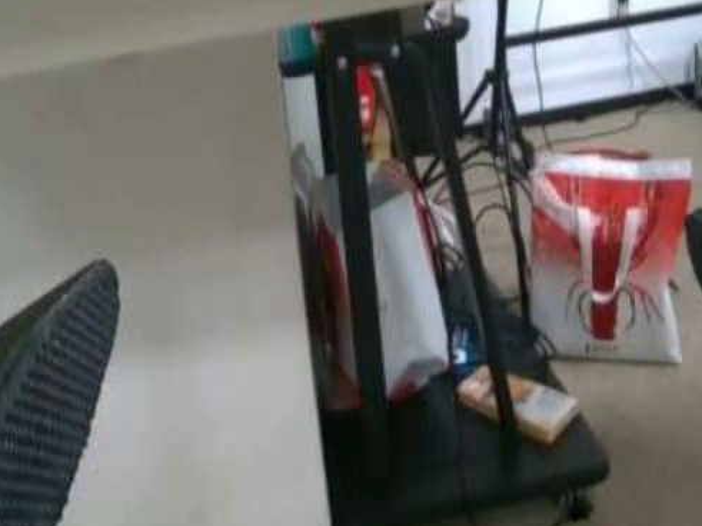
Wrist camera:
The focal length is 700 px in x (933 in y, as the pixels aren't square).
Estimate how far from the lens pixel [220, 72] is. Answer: 80.8 centimetres
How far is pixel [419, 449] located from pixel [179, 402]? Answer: 42.7 centimetres
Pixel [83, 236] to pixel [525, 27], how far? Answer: 248.5 centimetres
